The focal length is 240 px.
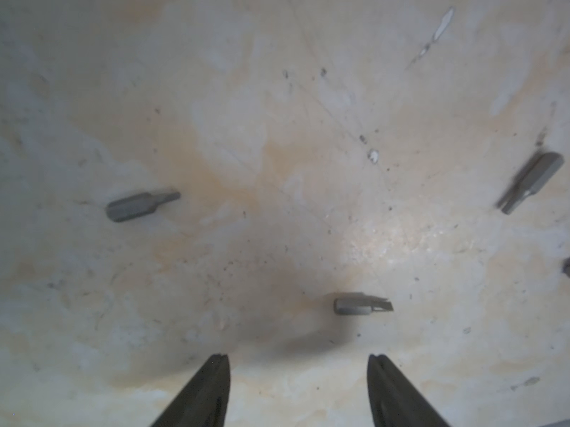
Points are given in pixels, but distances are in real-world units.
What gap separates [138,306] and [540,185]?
0.528 feet

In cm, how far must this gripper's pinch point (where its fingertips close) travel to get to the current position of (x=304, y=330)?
1.2

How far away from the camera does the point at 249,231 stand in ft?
0.298

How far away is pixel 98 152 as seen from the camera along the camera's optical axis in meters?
0.082

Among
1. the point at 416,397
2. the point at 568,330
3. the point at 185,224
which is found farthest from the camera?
the point at 568,330

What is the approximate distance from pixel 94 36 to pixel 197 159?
0.043m

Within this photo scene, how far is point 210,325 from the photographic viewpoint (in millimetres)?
99

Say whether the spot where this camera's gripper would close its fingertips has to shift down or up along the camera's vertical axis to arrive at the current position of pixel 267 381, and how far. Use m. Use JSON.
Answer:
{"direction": "down", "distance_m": 0.018}

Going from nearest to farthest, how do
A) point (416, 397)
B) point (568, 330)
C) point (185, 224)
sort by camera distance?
point (416, 397)
point (185, 224)
point (568, 330)

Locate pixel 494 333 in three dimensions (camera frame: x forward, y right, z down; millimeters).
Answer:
(109, 99, 53)

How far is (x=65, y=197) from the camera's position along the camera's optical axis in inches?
3.33

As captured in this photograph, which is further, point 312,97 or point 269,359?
point 269,359

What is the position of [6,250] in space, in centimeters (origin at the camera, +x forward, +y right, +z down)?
(8.8, -10.1, 1.2)

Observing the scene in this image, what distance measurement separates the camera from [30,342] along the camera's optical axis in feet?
0.318

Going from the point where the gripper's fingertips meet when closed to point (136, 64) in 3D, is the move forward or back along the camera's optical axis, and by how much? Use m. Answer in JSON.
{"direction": "back", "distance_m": 0.017}

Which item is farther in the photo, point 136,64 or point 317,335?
point 317,335

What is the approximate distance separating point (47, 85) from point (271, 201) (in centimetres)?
7.7

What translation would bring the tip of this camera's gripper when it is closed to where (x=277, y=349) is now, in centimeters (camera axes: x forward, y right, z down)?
(1.0, -0.5, 0.3)

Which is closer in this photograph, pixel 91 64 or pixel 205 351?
pixel 91 64

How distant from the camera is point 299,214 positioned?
9.0 cm

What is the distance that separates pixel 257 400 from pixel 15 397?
0.343 ft

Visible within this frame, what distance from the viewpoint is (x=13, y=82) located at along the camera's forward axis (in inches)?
2.99

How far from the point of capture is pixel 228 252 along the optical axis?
92 mm

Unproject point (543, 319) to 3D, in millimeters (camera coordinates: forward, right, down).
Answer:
(108, 122, 47)

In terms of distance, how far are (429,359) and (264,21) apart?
146 mm

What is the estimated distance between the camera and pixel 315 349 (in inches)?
4.12

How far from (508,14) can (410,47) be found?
0.032m
